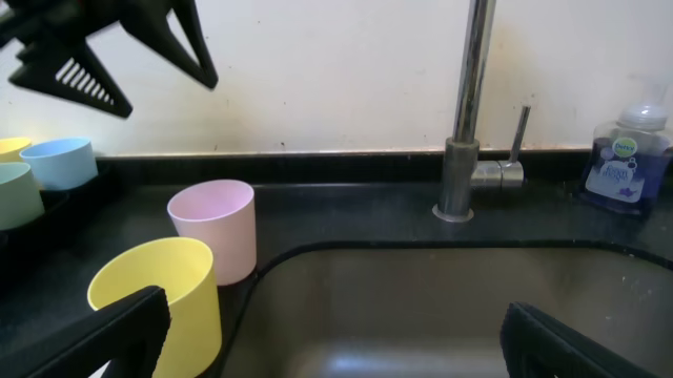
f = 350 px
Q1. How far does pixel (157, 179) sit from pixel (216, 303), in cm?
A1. 33.2 cm

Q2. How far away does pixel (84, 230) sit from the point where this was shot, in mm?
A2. 419 mm

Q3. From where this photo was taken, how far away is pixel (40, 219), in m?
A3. 0.381 m

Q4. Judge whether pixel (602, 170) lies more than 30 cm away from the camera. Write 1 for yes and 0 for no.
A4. 1

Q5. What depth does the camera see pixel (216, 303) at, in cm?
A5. 24.5 cm

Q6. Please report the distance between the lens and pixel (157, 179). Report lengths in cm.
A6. 50.7 cm

